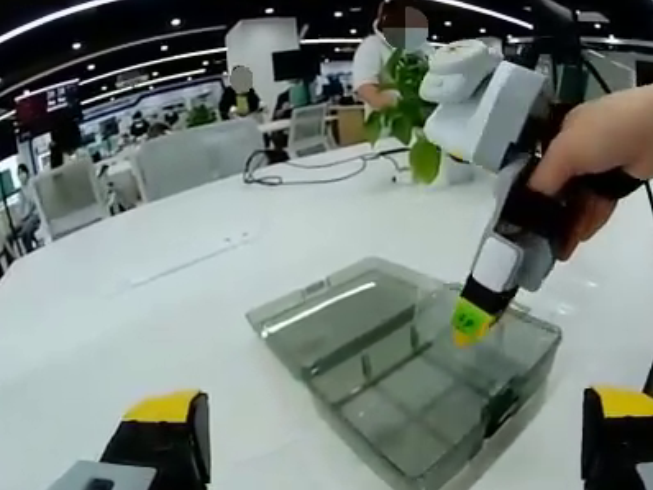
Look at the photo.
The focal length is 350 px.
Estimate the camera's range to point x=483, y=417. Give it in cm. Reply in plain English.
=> Point x=483, y=417 sits about 16.6 cm away.
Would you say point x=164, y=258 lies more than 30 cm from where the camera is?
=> Yes.
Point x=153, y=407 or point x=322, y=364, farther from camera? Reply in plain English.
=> Point x=322, y=364 is the more distant one.
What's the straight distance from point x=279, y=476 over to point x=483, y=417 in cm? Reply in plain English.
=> roughly 14.1 cm
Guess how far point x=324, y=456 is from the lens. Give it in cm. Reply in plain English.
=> Close to 20.9 cm.
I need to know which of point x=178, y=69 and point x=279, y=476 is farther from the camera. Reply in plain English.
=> Point x=178, y=69.
